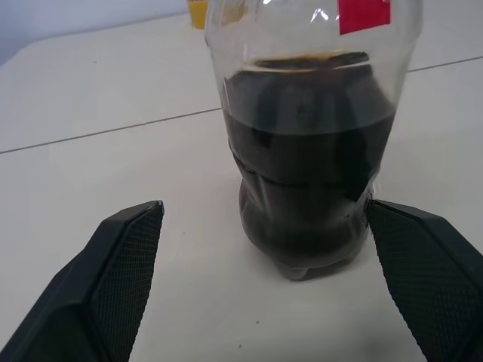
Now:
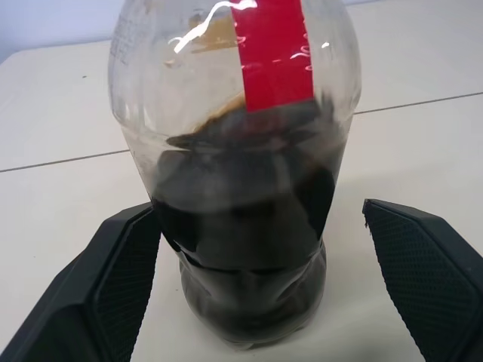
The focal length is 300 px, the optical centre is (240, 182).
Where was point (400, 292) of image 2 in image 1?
on the gripper
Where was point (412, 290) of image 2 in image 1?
on the gripper
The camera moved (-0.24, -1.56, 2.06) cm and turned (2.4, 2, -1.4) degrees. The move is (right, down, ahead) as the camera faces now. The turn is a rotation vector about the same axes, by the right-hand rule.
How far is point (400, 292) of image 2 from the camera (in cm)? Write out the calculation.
In image 1: it moves with the camera, so can't triangulate
Estimated depth ≈ 8.0 cm
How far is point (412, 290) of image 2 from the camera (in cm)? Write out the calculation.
In image 1: it moves with the camera, so can't triangulate
Estimated depth ≈ 7.5 cm
